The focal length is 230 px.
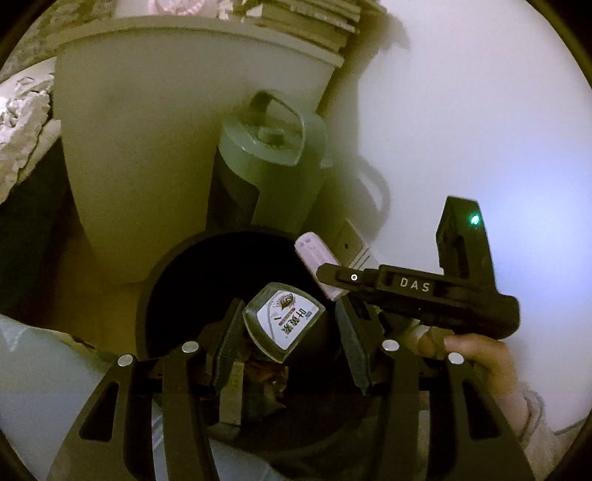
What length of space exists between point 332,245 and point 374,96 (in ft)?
1.124

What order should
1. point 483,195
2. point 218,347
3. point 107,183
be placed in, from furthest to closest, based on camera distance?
point 107,183, point 483,195, point 218,347

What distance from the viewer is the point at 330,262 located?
0.215m

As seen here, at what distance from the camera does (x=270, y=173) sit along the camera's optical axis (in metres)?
0.293

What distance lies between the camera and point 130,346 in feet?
1.657

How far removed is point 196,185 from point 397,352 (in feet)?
1.642

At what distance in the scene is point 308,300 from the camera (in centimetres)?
11.8

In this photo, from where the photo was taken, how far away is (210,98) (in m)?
0.333

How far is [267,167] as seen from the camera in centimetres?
28.6

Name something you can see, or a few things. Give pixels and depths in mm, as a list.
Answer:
- roller (315, 255): 219 mm
- white printed label (285, 326): 108 mm
- handle (306, 134): 268 mm
- pale cabinet (147, 147): 345 mm
- round black bin (147, 296): 182 mm

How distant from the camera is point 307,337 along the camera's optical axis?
0.346 feet

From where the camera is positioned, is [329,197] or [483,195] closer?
[483,195]

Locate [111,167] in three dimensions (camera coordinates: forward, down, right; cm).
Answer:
(33.0, -16.0, -35.9)

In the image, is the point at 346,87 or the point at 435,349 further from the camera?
the point at 346,87

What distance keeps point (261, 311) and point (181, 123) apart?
1.308 ft

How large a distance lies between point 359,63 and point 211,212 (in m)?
0.465

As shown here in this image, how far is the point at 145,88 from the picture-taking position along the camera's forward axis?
0.258 meters

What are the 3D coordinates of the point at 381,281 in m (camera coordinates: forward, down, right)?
(0.144, 0.023, 0.061)
